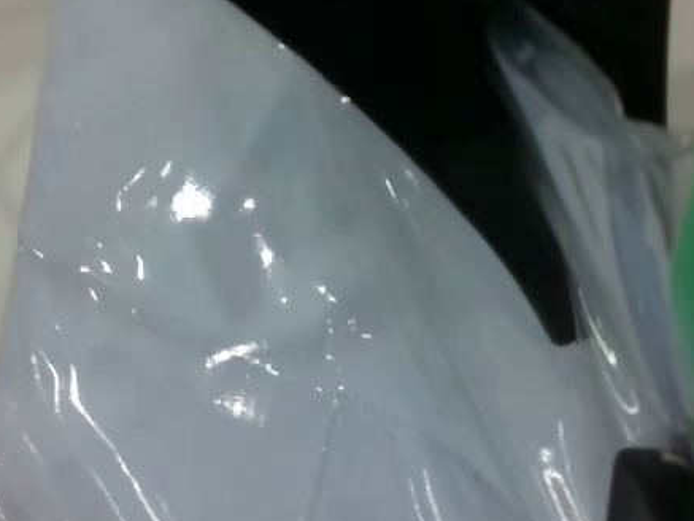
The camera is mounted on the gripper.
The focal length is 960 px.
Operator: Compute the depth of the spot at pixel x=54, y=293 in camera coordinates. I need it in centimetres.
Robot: Roughly 29.7 centimetres
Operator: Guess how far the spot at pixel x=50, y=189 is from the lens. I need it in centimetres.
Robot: Roughly 30.8 centimetres
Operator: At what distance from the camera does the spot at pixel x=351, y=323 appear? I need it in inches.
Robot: Roughly 10.7 inches
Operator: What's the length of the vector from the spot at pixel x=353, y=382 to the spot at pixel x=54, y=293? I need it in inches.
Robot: Roughly 3.9 inches
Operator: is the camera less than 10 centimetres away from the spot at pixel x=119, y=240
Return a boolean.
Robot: False
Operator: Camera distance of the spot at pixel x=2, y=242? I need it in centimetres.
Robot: Roughly 30.6 centimetres
